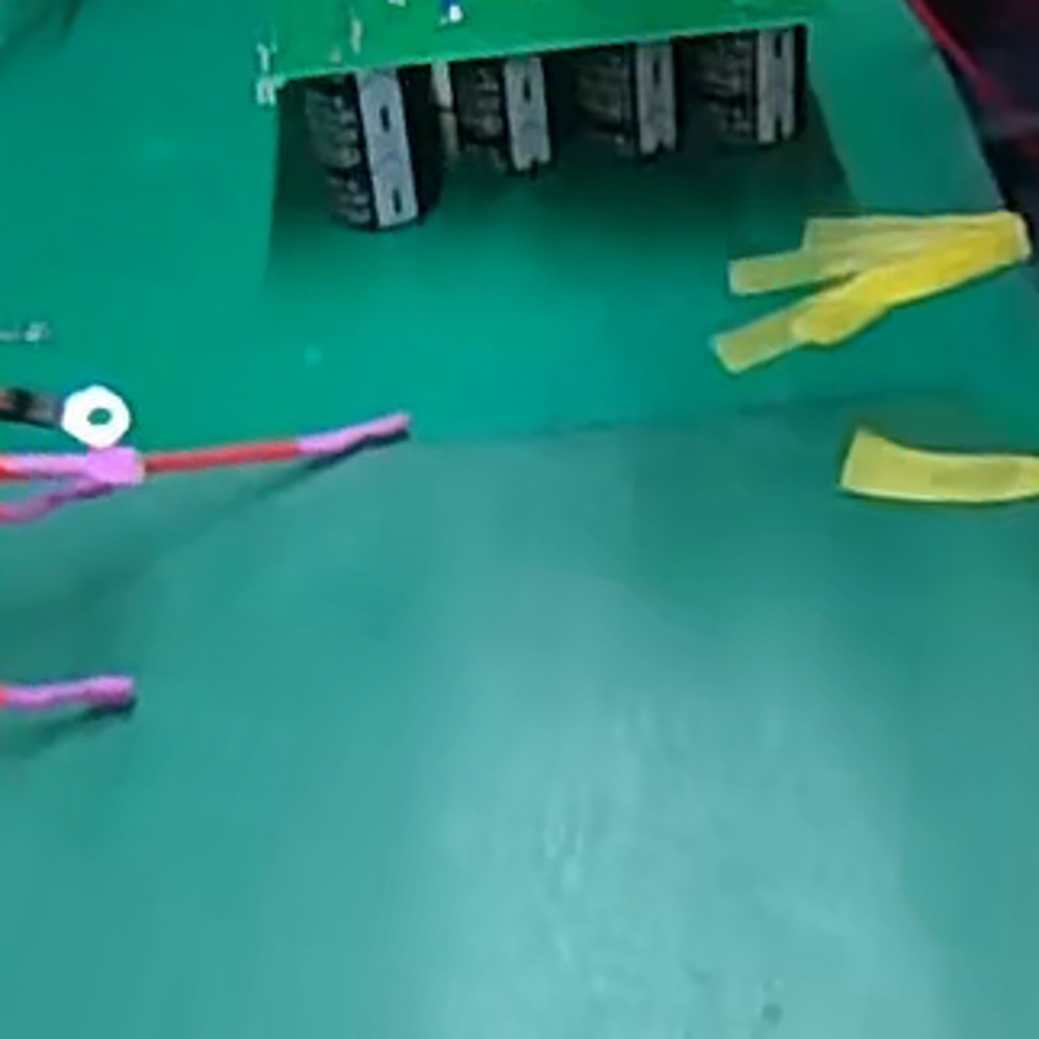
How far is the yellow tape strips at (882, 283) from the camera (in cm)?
51.7
